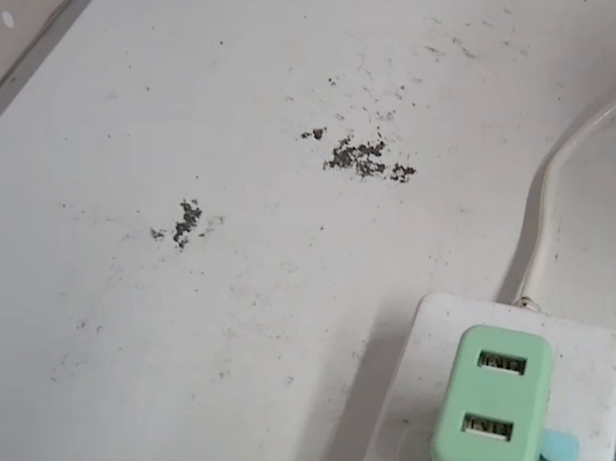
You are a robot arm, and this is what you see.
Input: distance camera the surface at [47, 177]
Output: 14.3 in.
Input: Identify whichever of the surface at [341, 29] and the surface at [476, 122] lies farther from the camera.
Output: The surface at [341, 29].
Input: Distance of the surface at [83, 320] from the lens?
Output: 11.7 in.
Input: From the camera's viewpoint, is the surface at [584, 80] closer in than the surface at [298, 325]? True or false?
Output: False.
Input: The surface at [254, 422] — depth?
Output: 9.5 in.
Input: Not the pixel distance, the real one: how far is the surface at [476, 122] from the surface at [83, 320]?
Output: 8.2 in.
